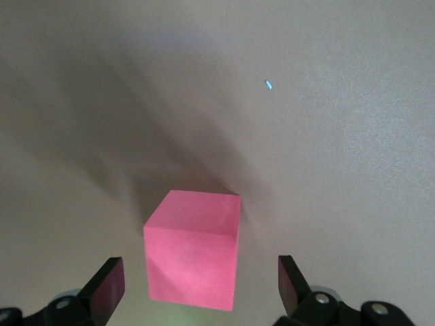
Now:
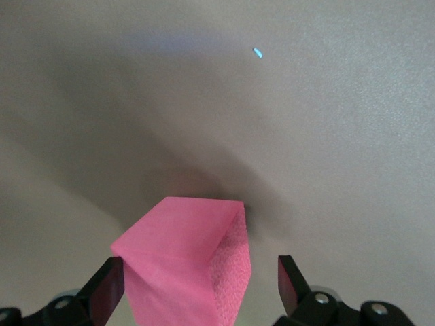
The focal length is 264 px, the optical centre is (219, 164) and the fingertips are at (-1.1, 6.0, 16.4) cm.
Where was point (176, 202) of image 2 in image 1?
[183, 194]
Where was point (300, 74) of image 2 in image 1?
[299, 107]
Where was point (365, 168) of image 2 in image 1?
[339, 189]
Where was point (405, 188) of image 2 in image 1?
[368, 209]
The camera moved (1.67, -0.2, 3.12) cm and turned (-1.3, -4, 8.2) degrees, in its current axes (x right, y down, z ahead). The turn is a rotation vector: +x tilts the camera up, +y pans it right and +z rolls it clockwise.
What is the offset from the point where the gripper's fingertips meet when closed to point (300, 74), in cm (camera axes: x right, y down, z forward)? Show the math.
Same point in image 1: (299, 107)
Lens distortion: small
With the camera's turn undone = (299, 107) rotated by (1.3, 4, -8.2) degrees = (310, 87)
Parallax in y = 87 - 74 = 13 px
Pixels from centre = 87 - 164 = -77 px
Depth = (focal length · move down - pixels from centre · move ahead) / parallax = (264 · (-0.2) - (-77) · 3.12) / 13 = (-52.8 - (-240.24)) / 13 = 187.44 / 13 = 14.4 cm
Right of the camera = (x - centre x) · depth / focal length = (300 - 219) · 14.4 / 264 = 4.4 cm
Down from the camera = (y - centre y) · depth / focal length = (74 - 164) · 14.4 / 264 = -4.9 cm
From the fingertips = (right, down, depth) - fingertips = (4.4, -4.9, 14.4) - (-1.1, 6.0, 16.4) = (5.5, -10.9, -2.0) cm
Between the fingers? no
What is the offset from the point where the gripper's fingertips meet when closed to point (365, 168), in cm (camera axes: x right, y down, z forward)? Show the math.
Same point in image 1: (339, 189)
Lens distortion: small
With the camera's turn undone = (339, 189) rotated by (1.3, 4, -8.2) degrees = (364, 164)
Parallax in y = 164 - 168 = -4 px, too small to triangulate
Depth by eye ≈ 16.0 cm
Right of the camera = (x - centre x) · depth / focal length = (365 - 219) · 16.0 / 264 = 8.8 cm
Down from the camera = (y - centre y) · depth / focal length = (168 - 164) · 16.0 / 264 = 0.2 cm
From the fingertips = (right, down, depth) - fingertips = (8.8, 0.2, 16.0) - (-1.1, 6.0, 16.4) = (9.9, -5.8, -0.4) cm
Between the fingers? no
